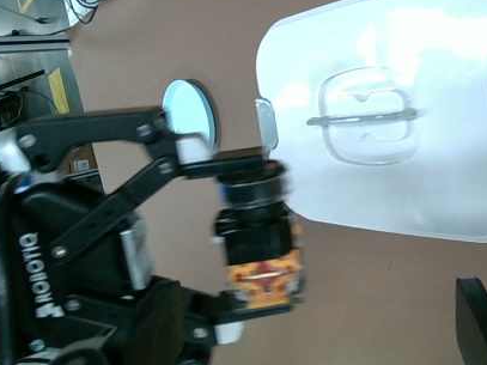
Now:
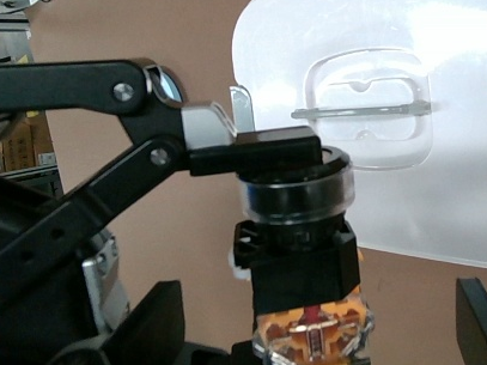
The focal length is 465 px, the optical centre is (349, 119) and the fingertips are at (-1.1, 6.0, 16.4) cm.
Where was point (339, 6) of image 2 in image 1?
[342, 33]
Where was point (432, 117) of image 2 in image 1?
[418, 122]
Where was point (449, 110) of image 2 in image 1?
[431, 116]
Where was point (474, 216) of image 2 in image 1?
[452, 200]
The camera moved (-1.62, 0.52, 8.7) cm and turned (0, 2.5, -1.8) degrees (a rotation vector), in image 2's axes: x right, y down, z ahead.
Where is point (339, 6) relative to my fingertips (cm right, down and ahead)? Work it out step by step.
Same point in image 1: (342, 33)
Lens distortion: small
With the camera's turn undone = (342, 33) rotated by (0, -2.5, 1.8) degrees = (324, 32)
Parallax in y = 32 − 6 = 26 px
Pixels from centre = 32 − 119 = -87 px
Depth = (focal length × move down − pixels from centre × move ahead) / parallax = (465 × 0.52 − (-87) × 8.7) / 26 = (241.8 − (-756.9)) / 26 = 998.7 / 26 = 38.4 cm
Right of the camera = (x − centre x) × depth / focal length = (339 − 349) × 38.4 / 465 = -0.8 cm
Down from the camera = (y − centre y) × depth / focal length = (6 − 119) × 38.4 / 465 = -9.3 cm
From the fingertips = (right, down, depth) − fingertips = (-0.8, -9.3, 38.4) − (-1.1, 6.0, 16.4) = (0.3, -15.3, 22.0) cm
Would closing now pinch that exact spot? no
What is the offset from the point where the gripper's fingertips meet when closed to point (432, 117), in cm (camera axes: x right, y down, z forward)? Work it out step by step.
Same point in image 1: (418, 122)
Lens distortion: small
With the camera's turn undone = (418, 122) rotated by (0, -2.5, 1.8) degrees = (397, 124)
Parallax in x = 397 − 432 = -35 px
Pixels from centre = 397 − 349 = 48 px
Depth = (focal length × move right − pixels from centre × move ahead) / parallax = (465 × (-1.62) − 48 × 8.7) / (-35) = (-753.3 − 417.6) / (-35) = -1170.9 / (-35) = 33.5 cm
Right of the camera = (x − centre x) × depth / focal length = (432 − 349) × 33.5 / 465 = 6.0 cm
Down from the camera = (y − centre y) × depth / focal length = (117 − 119) × 33.5 / 465 = -0.1 cm
From the fingertips = (right, down, depth) − fingertips = (6.0, -0.1, 33.5) − (-1.1, 6.0, 16.4) = (7.1, -6.1, 17.1) cm
Would closing now pinch that exact spot? no
